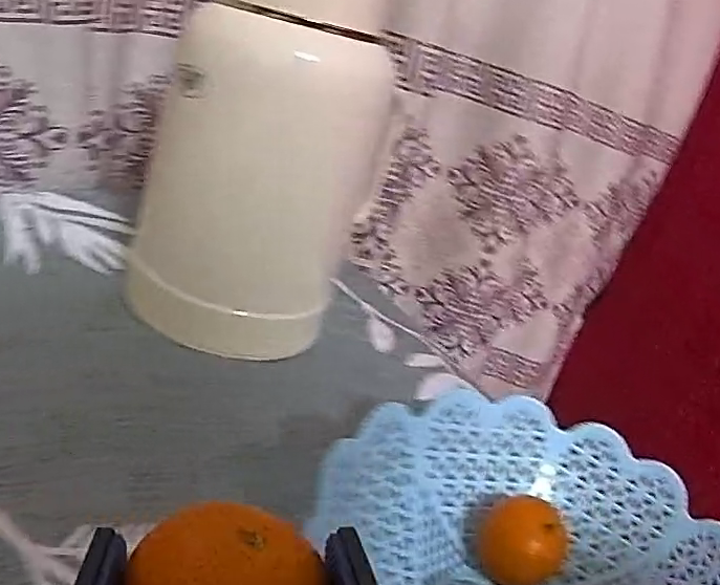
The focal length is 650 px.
If I drew a straight line from the cream flask at (270, 141) to point (685, 437), how long would it be (inches)? Roughly is fine. -> 36 in
If I drew a straight line from point (555, 463) to point (237, 3), how long would it be (inches)? Roughly is fine. -> 11 in
If I drew a straight line from point (610, 47) to point (650, 381), how long would it be (inches)? Roughly is fine. -> 21 in
If I drew a straight line from point (355, 41) to point (532, 79), how long would it be (inches)? Roughly is fine. -> 19 in
Depth reading at the cream flask at (270, 141) (inches)? Roughly is fine. -> 12 in
